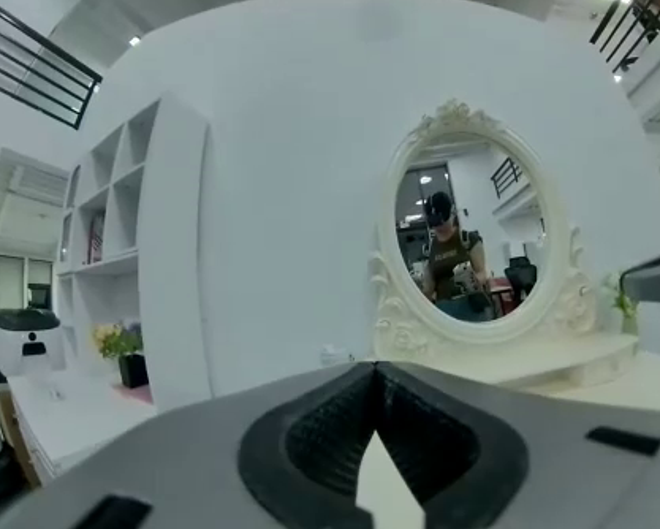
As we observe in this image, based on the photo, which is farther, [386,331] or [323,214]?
[323,214]

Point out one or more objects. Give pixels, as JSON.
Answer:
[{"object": "oval mirror", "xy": [470, 251]}]

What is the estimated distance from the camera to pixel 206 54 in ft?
3.569

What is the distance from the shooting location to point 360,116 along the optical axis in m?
0.715

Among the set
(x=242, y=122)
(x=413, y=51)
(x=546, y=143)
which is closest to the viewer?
(x=546, y=143)

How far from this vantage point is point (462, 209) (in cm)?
62.8

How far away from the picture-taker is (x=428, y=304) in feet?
1.935

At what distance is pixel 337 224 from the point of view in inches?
28.40

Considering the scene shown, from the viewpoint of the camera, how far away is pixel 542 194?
507 millimetres

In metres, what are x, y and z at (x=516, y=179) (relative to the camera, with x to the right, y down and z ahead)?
(0.561, -0.253, 0.557)

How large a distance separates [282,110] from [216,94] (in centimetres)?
48.1

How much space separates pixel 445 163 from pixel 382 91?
35.6cm

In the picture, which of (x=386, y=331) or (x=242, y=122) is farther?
(x=242, y=122)

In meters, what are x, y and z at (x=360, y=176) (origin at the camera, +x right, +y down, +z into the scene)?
(0.089, -0.274, 0.704)

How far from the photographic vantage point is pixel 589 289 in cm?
43.5

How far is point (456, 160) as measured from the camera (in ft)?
2.049

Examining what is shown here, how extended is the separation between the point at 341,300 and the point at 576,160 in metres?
0.892

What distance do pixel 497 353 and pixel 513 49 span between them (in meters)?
1.108
